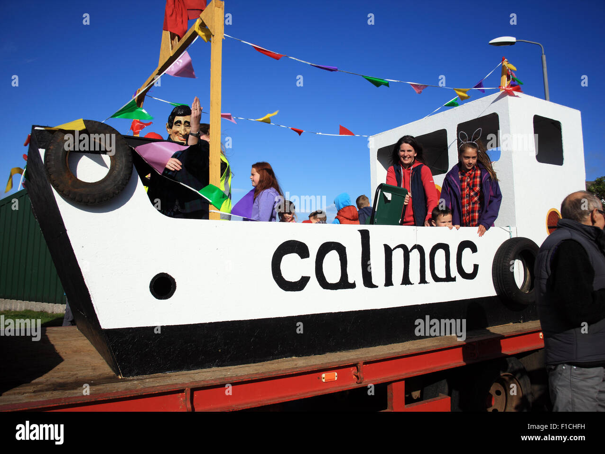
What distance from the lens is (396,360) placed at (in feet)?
9.44

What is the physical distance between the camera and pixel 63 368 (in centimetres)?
248

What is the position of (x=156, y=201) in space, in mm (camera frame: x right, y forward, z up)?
(-1054, 2928, 183)

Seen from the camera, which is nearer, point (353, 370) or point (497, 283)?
point (353, 370)

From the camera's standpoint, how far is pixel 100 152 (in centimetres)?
218

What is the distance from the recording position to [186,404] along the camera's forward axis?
2056mm

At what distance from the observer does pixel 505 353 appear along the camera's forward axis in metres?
3.55

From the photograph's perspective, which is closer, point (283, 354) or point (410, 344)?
point (283, 354)

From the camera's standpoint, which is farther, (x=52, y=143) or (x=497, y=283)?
(x=497, y=283)

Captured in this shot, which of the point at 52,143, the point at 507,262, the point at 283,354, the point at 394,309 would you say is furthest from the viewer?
the point at 507,262

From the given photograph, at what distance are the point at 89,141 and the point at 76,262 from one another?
64cm

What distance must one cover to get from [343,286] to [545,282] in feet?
4.08

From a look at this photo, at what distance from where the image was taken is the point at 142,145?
2577 millimetres

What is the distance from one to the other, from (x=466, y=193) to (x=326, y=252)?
6.58 feet

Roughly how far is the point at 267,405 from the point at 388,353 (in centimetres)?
91

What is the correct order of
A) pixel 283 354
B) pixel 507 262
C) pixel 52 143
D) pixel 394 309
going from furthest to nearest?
pixel 507 262, pixel 394 309, pixel 283 354, pixel 52 143

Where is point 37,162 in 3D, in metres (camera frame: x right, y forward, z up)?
(-1.50, 2.28, 0.36)

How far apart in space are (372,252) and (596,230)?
137 centimetres

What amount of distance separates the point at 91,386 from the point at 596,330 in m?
2.73

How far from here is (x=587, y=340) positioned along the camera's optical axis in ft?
7.45

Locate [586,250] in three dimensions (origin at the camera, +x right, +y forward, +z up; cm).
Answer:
(160, 229, -13)

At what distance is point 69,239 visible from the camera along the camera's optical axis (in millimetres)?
2092

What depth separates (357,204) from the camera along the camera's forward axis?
6.22 m
